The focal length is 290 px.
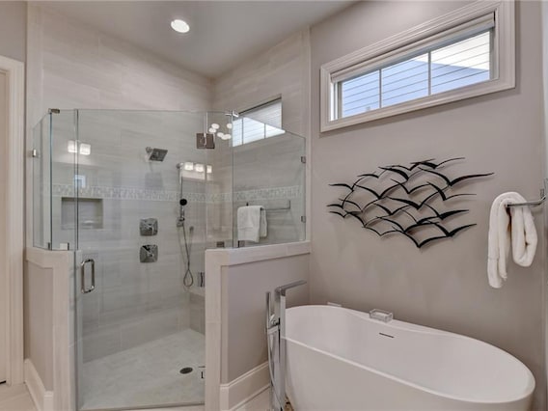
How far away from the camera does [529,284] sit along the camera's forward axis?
5.42 feet

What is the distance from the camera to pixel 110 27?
2.59m

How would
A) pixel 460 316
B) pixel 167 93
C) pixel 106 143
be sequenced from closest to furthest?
1. pixel 460 316
2. pixel 106 143
3. pixel 167 93

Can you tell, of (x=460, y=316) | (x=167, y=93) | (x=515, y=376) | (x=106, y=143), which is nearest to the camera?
(x=515, y=376)

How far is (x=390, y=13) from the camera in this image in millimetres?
2194

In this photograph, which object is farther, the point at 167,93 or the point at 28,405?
the point at 167,93

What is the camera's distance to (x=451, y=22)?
192 centimetres

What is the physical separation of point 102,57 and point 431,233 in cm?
311

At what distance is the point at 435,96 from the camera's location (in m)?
1.95

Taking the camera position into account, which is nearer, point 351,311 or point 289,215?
point 351,311

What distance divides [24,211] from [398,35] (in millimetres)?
3106

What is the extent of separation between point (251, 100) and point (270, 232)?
1.50m

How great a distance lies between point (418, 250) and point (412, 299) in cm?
35

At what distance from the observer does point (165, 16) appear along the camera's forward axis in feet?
8.05

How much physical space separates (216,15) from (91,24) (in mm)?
1125

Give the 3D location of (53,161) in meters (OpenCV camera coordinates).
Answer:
(-1.66, -0.33, 2.17)

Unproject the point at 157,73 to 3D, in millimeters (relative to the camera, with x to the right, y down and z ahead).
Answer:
(-1218, -1376, 3044)

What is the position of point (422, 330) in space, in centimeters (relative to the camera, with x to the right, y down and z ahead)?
(91, 77, 182)

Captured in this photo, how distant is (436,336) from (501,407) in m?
0.61

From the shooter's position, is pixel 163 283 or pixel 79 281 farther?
pixel 163 283

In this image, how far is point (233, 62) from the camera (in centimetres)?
317

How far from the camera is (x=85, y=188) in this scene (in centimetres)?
235

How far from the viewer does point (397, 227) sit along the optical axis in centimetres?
211
